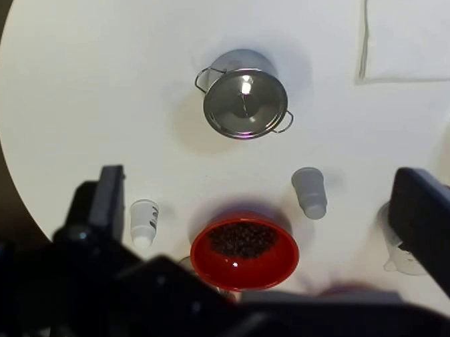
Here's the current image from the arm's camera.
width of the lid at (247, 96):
9.7 cm
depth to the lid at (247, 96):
57.5 cm
